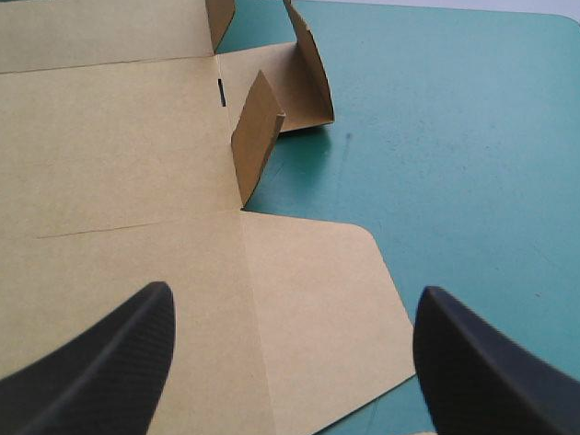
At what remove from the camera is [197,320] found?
300 millimetres

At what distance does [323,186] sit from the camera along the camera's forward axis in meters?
0.393

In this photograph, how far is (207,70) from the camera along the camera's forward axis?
1.721ft

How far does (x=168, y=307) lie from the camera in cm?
11.7

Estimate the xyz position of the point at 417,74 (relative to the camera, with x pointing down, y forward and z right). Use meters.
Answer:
(-0.171, 0.536, 0.152)

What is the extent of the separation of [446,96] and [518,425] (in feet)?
1.581

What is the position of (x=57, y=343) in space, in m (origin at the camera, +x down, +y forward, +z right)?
(0.077, 0.286, -0.143)

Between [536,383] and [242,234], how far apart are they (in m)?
0.285

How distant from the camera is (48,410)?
0.066m

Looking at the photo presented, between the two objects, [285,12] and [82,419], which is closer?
[82,419]

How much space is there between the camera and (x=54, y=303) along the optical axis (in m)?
0.305

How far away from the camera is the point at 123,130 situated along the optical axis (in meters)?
0.440

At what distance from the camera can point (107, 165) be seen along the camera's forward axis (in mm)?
403

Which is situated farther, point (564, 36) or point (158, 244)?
point (564, 36)

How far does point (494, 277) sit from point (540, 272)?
3.6 centimetres

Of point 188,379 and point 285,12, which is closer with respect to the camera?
point 188,379

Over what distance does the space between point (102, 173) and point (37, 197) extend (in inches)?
2.10

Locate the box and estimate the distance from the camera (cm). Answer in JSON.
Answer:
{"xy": [116, 136], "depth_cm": 43.2}
